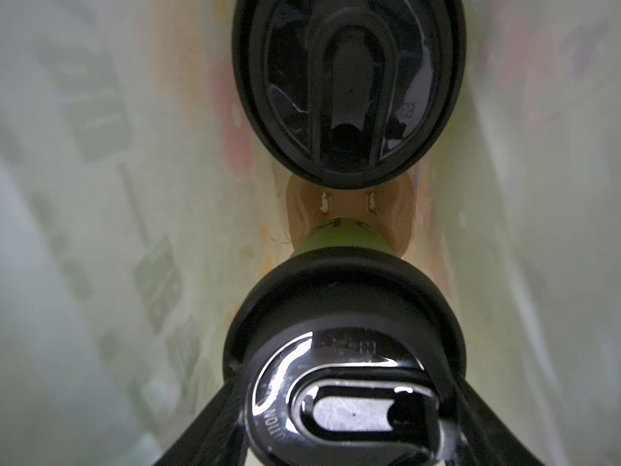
**what is distance of point x=427, y=406 to the camera
Reply in plain English.**
I'd estimate 72 millimeters.

**what is distance of point x=498, y=354 to the camera
Reply in plain English.**
I'd estimate 242 millimeters.

**what is distance of point x=516, y=401 to the camera
Reply in plain English.**
I'd estimate 247 millimeters.

**what is distance of point x=419, y=438 to the camera
Reply in plain English.**
I'd estimate 72 millimeters.

